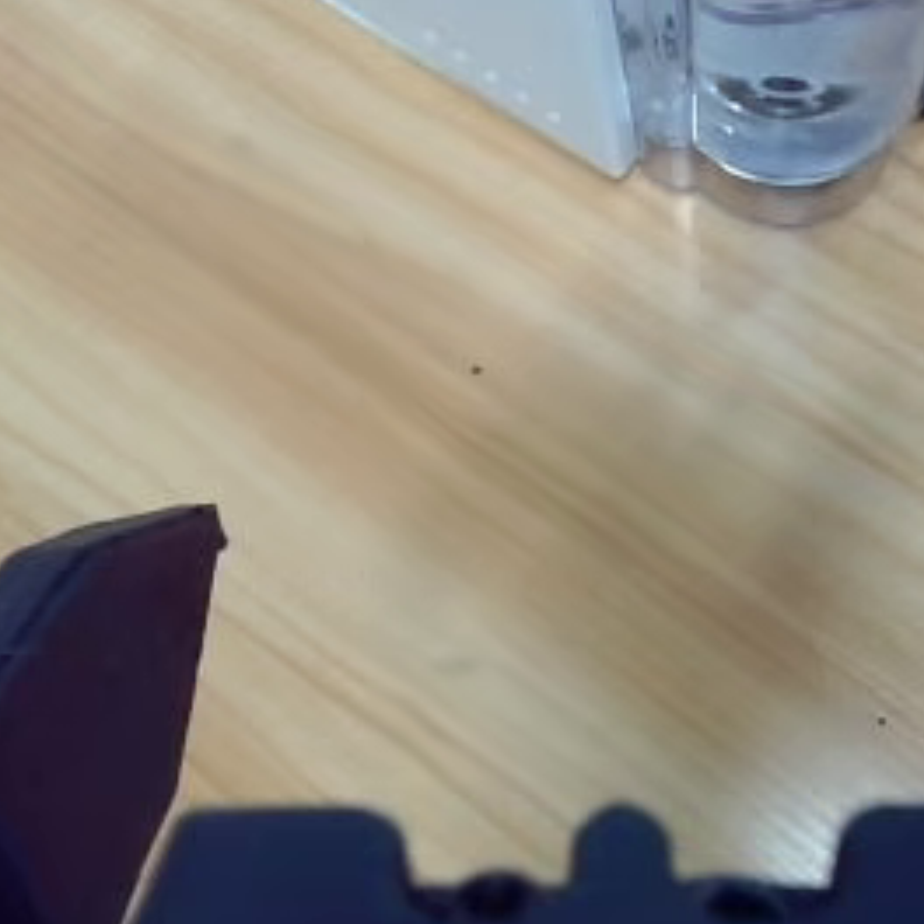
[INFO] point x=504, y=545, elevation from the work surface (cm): 0.0
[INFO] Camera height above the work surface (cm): 30.3
